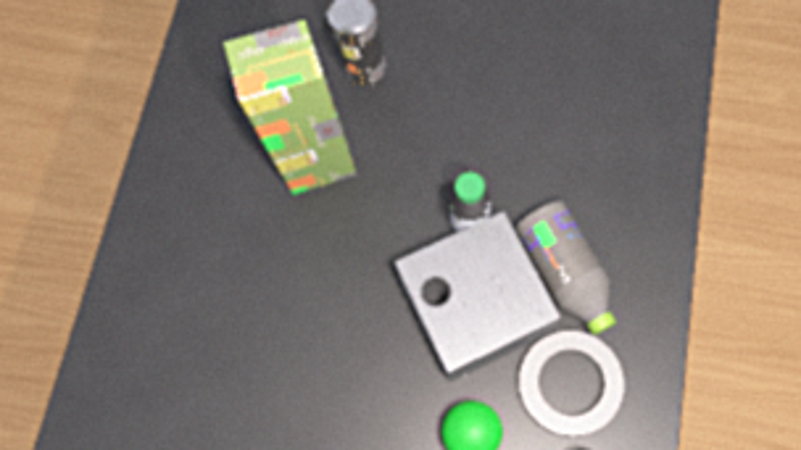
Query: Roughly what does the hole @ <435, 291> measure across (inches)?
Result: 1.4 inches
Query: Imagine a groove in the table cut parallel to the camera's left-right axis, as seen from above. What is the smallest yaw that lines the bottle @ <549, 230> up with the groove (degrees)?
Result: 64 degrees
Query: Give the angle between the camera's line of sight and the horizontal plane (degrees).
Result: 71 degrees
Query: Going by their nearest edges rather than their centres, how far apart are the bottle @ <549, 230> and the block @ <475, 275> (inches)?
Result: 0.4 inches
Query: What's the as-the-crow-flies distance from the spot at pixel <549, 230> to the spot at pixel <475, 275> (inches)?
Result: 4.0 inches
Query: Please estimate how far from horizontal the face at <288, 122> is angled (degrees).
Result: 90 degrees
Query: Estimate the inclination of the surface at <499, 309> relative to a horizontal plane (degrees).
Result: 1 degree
